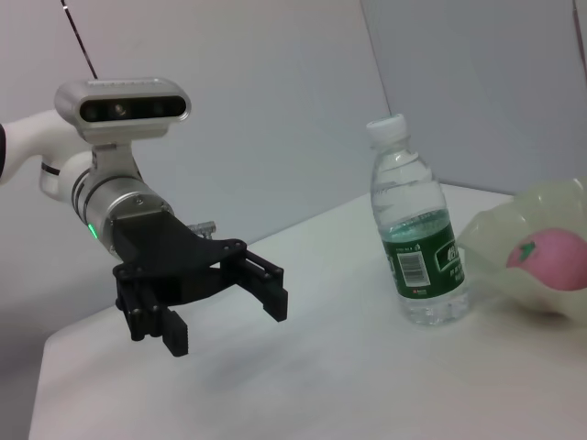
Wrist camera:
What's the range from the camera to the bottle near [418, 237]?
17.7 inches

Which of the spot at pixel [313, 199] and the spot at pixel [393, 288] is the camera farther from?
the spot at pixel [313, 199]

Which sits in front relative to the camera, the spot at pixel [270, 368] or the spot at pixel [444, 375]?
the spot at pixel [444, 375]

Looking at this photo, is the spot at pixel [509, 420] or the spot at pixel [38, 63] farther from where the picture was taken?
the spot at pixel [38, 63]

